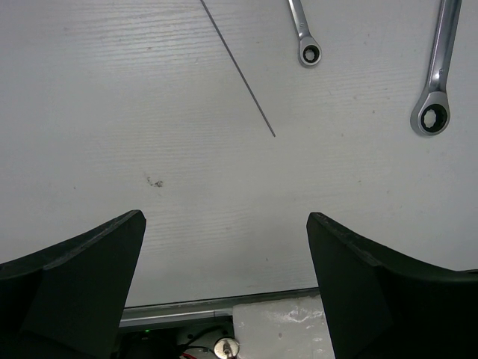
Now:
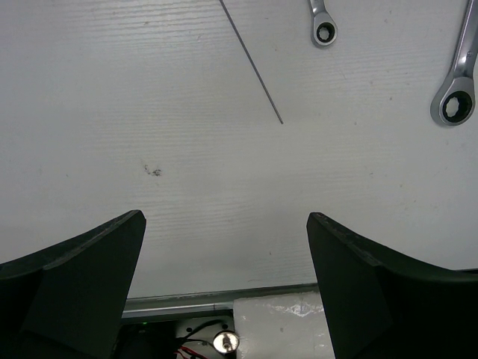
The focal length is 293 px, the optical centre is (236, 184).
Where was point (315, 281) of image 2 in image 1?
[313, 285]
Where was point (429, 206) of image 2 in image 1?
[415, 211]
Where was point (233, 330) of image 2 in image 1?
[233, 337]
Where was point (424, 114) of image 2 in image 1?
[405, 125]
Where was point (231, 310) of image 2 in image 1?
[230, 316]
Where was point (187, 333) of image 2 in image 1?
[189, 339]
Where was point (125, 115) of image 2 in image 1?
[129, 131]
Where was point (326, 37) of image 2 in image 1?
[311, 58]
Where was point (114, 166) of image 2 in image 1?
[119, 178]
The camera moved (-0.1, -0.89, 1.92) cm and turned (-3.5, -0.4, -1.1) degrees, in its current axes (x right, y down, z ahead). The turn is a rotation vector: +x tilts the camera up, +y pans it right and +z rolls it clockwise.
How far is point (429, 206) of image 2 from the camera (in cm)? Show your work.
Same point in image 1: (415, 211)
Lens distortion: small
With the camera's turn undone = (415, 211) rotated by (3.5, 0.4, 1.1) degrees = (417, 197)
Parallax in x = 417 - 429 = -12 px
Pixels from centre = 417 - 236 = 181 px
Depth = (focal length · move right - pixels from centre · move ahead) / parallax = (293 · (-0.1) - 181 · 1.92) / (-12) = (-29.3 - 347.52) / (-12) = -376.82 / (-12) = 31.4 cm
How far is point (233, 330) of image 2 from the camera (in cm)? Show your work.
Same point in image 1: (233, 337)
Lens distortion: small
With the camera's turn undone = (233, 337) rotated by (3.5, 0.4, 1.1) degrees = (232, 315)
Parallax in y = 315 - 330 = -15 px
Pixels from centre = 315 - 184 = 131 px
Depth = (focal length · move down - pixels from centre · move ahead) / parallax = (293 · (-0.89) - 131 · 1.92) / (-15) = (-260.77 - 251.52) / (-15) = -512.29 / (-15) = 34.2 cm
